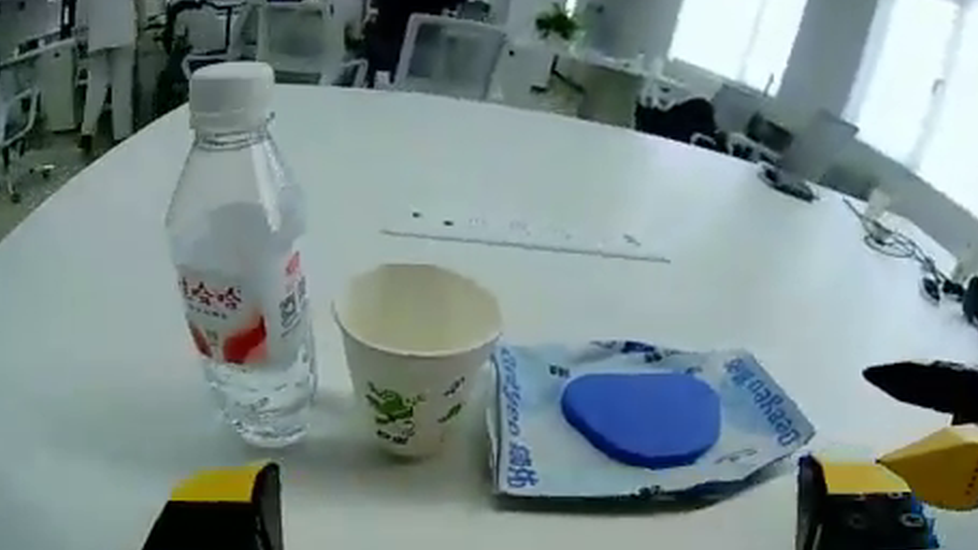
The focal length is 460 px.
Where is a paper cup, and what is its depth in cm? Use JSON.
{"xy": [415, 357], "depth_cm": 17.2}
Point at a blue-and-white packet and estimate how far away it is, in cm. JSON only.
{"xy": [542, 450], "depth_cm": 23.2}
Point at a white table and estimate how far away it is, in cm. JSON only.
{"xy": [697, 207], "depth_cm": 65.3}
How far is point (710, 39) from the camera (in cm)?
340.8
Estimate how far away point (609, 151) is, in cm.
80.7
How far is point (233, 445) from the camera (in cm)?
18.9
